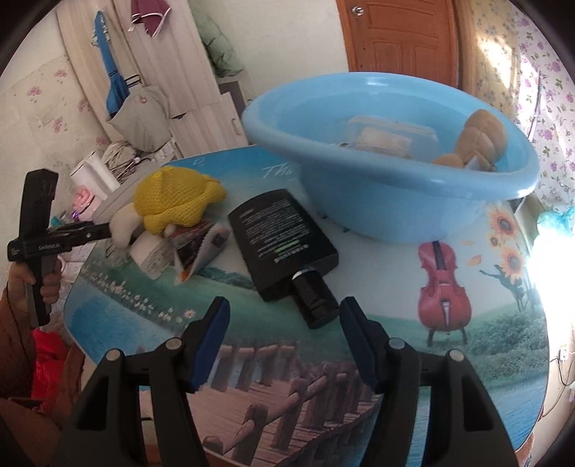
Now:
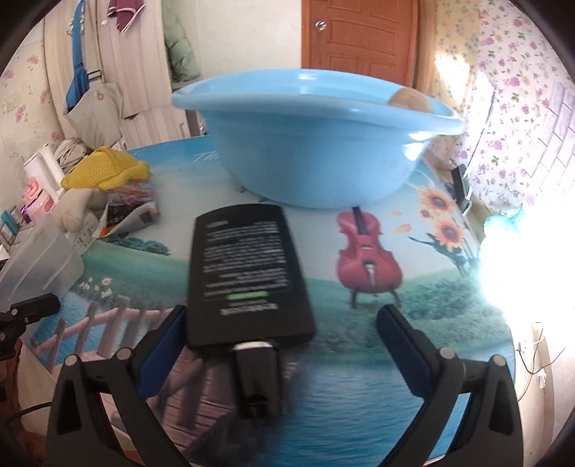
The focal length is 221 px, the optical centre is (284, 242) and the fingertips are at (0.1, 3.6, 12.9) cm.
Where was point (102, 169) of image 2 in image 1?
[170, 192]
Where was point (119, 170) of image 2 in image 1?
[188, 192]
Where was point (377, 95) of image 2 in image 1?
[450, 105]
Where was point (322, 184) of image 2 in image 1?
[407, 224]
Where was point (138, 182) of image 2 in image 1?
[211, 205]
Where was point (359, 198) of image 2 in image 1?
[439, 233]
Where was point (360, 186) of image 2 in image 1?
[440, 224]
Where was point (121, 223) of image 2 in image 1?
[198, 256]
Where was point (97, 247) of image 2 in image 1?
[173, 274]
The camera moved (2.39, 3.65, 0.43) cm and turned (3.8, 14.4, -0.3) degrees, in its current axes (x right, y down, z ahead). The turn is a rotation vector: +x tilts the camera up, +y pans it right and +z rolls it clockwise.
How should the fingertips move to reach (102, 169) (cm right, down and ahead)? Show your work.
In image 1: (170, 192)
Lens distortion: too large to triangulate
Depth by eye ≈ 14.4 cm
Right of the camera ≈ -16.9 cm
Down from the camera ≈ -6.8 cm
Offset = (right, down, depth) − fingertips = (-16.9, -6.8, 14.4) − (0.1, 3.6, 12.9) = (-17.0, -10.4, 1.5) cm
Between the fingers? no
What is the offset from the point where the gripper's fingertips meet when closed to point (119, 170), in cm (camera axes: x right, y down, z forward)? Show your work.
In image 1: (188, 192)
Lens distortion: too large to triangulate
Depth by eye ≈ 15.7 cm
Right of the camera ≈ -15.6 cm
Down from the camera ≈ -6.8 cm
Offset = (right, down, depth) − fingertips = (-15.6, -6.8, 15.7) − (0.1, 3.6, 12.9) = (-15.7, -10.4, 2.8) cm
Between the fingers? no
